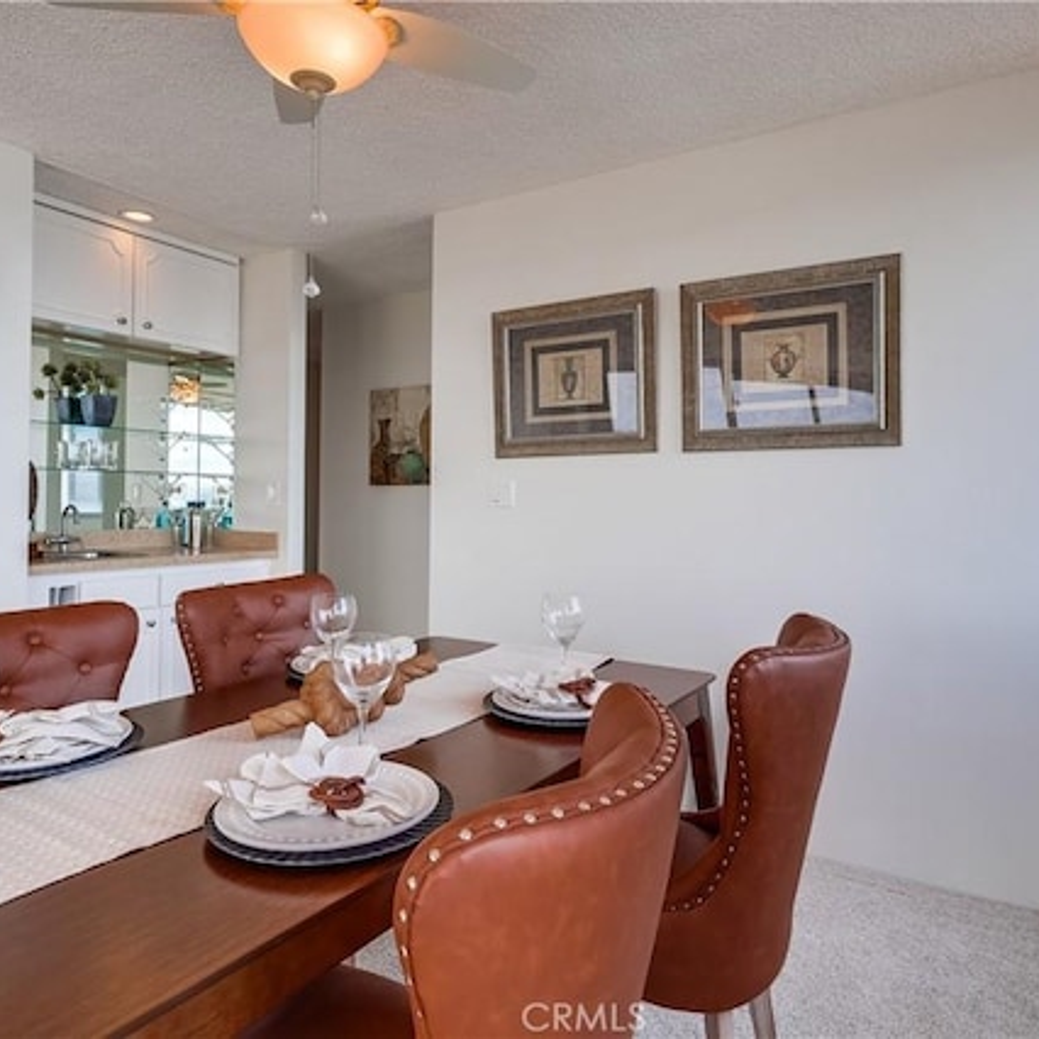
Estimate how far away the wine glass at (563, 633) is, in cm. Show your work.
Edges: (545, 596), (568, 660)
Real size ≈ 15.3 cm
Size in the image = √((568 - 545)² + (660 - 596)²) = 68 px
Focal length ≈ 740 px
Distance = focal length × real size / size in the image = 740 × 15.3 / 68 = 166.5 cm
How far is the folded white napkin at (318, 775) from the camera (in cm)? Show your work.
Edges: (205, 784), (400, 796)
Real size ≈ 25.2 cm
Size in the image = √((400 - 205)² + (796 - 784)²) = 195 px
Distance = focal length × real size / size in the image = 740 × 25.2 / 195 = 95.6 cm
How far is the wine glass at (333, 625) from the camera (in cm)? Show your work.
Edges: (332, 591), (332, 659)
Real size ≈ 14.3 cm
Size in the image = 659 - 591 = 68 px
Distance = focal length × real size / size in the image = 740 × 14.3 / 68 = 155.6 cm
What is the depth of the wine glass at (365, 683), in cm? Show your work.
Edges: (398, 653), (358, 738)
Real size ≈ 14.3 cm
Size in the image = √((398 - 358)² + (738 - 653)²) = 94 px
Distance = focal length × real size / size in the image = 740 × 14.3 / 94 = 112.6 cm
